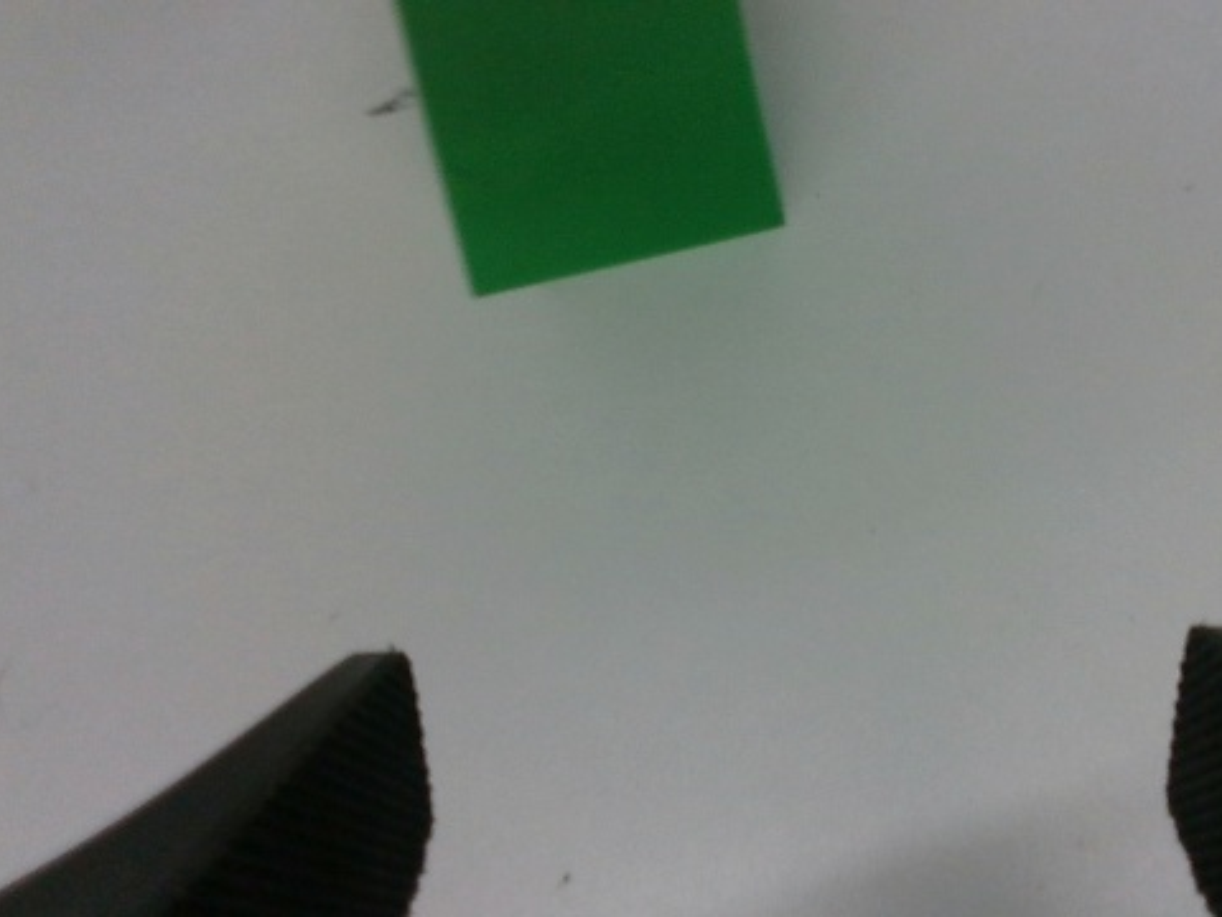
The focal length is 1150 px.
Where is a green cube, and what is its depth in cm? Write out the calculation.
Pixel: (591, 98)
Opposite edges: (435, 149), (753, 75)
Span in pixels = √((753 - 435)² + (149 - 75)²) = 326 px
True span ≈ 4.7 cm
Distance from the camera = focal length × true span / span in pixels = 1150 × 4.7 / 326 = 16.6 cm
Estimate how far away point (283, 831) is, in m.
0.085
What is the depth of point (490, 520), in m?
0.230
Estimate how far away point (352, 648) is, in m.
0.233
